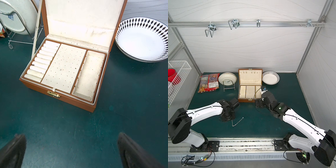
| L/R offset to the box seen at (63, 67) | left 2.1 cm |
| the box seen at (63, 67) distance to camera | 30.3 cm |
